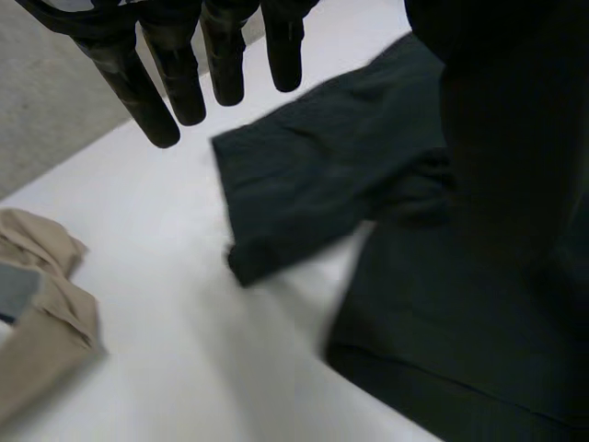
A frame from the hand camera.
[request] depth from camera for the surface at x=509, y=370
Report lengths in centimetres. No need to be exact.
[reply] around 19 cm
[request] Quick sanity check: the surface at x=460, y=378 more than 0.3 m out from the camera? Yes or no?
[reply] no
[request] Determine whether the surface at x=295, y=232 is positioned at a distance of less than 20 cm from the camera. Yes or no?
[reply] no
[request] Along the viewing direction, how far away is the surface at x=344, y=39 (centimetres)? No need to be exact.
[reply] around 59 cm
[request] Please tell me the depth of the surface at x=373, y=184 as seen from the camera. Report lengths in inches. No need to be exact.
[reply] around 12 in
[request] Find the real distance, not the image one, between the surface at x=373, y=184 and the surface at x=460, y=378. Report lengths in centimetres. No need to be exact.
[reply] around 16 cm
